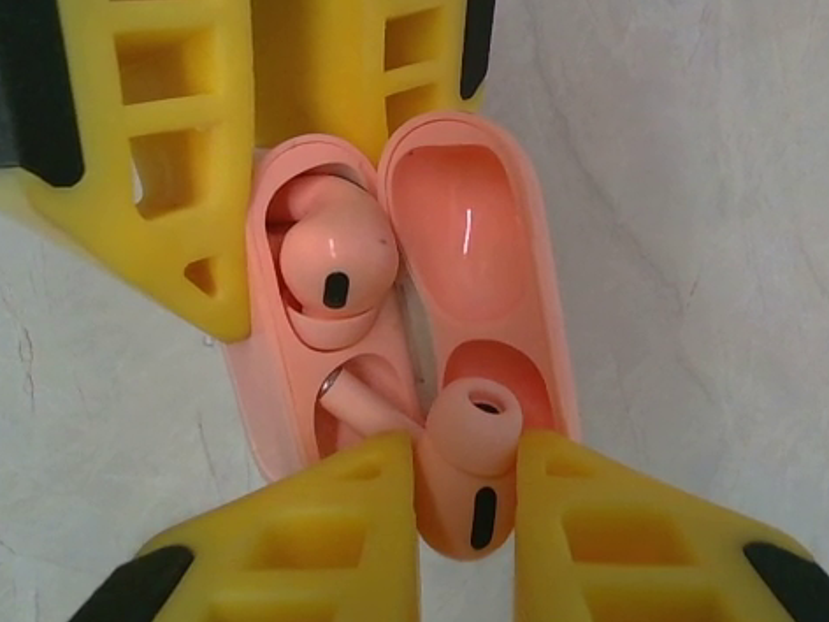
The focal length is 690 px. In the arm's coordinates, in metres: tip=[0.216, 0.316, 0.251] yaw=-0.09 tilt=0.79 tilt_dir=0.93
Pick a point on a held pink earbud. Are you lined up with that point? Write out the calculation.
Held pink earbud: at (471, 464)
Where the gripper would land if it went straight down: (464, 473)
Error right in the image ≈ -0.004 m
Error up in the image ≈ 0.003 m
Image right, in the arm's axes = (cos(yaw), sin(yaw)) = (cos(-0.09), sin(-0.09)) = (0.996, -0.090)
Image up, in the arm's axes = (-sin(yaw), cos(yaw)) = (0.090, 0.996)
Move = error right × image right + error up × image up = -0.004 × (0.996, -0.090) + 0.003 × (0.090, 0.996) = (-0.004, 0.003) m
Target = tip + move = (0.216, 0.316) + (-0.004, 0.003) = (0.212, 0.319) m
Length of the move = √((-0.004)² + 0.003²) = 0.005 m
Lined up (within 0.02 m)? 0.005 < 0.02, so yes
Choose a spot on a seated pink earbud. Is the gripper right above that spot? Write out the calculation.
Seated pink earbud: at (334, 266)
Where the gripper would land if it went straight down: (464, 473)
Error right in the image ≈ -0.020 m
Error up in the image ≈ 0.026 m
Image right, in the arm's axes = (cos(yaw), sin(yaw)) = (cos(-0.09), sin(-0.09)) = (0.996, -0.090)
Image up, in the arm's axes = (-sin(yaw), cos(yaw)) = (0.090, 0.996)
Move = error right × image right + error up × image up = -0.020 × (0.996, -0.090) + 0.026 × (0.090, 0.996) = (-0.018, 0.028) m
Target = tip + move = (0.216, 0.316) + (-0.018, 0.028) = (0.198, 0.344) m
Length of the move = √((-0.018)² + 0.028²) = 0.033 m
Lined up (within 0.02 m)? 0.033 ≥ 0.02, so no
